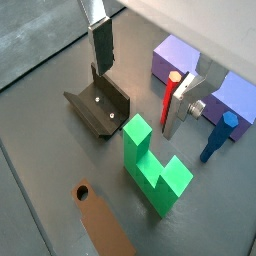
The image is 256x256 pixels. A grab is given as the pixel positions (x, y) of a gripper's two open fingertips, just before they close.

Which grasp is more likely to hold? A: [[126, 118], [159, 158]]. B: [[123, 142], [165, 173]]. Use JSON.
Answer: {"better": "A", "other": "finger_hits_object"}

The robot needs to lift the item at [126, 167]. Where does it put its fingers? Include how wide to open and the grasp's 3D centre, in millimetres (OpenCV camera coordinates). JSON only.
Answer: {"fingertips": [[130, 176], [160, 133]], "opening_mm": 74, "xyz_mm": [33, 30, 241]}

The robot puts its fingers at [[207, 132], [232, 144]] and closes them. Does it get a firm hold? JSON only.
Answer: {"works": true}

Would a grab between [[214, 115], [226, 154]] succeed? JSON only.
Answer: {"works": true}

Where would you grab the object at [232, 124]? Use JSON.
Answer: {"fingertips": [[208, 122], [232, 145]]}

